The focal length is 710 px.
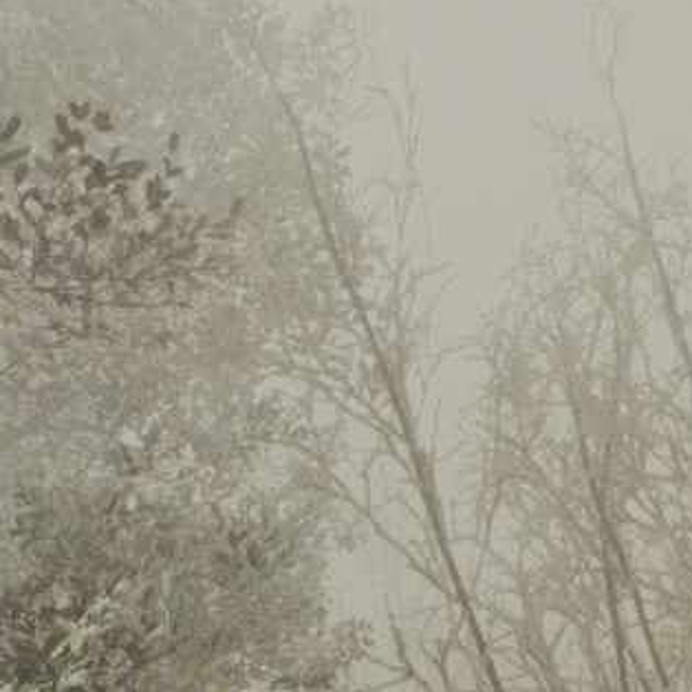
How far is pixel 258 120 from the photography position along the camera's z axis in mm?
8591

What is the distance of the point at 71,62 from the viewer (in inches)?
379

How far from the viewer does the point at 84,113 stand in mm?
5006

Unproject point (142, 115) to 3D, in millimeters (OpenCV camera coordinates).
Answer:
(-2388, -2649, 9900)

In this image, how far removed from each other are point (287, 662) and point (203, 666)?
16.1 feet

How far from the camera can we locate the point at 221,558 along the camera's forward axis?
691 centimetres

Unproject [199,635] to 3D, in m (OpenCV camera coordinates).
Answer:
(-2.05, 4.19, 9.78)

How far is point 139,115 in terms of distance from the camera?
32.4 ft

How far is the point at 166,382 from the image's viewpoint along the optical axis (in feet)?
30.0

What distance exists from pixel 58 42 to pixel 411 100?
493 centimetres

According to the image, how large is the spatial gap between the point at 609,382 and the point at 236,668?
642cm

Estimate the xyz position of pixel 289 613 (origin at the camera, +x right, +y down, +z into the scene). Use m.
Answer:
(-0.82, 4.11, 10.29)

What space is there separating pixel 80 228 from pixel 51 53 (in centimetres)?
533

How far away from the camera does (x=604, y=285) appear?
7513 mm

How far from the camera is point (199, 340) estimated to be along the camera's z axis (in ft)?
32.3

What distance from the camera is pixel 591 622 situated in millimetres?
6872
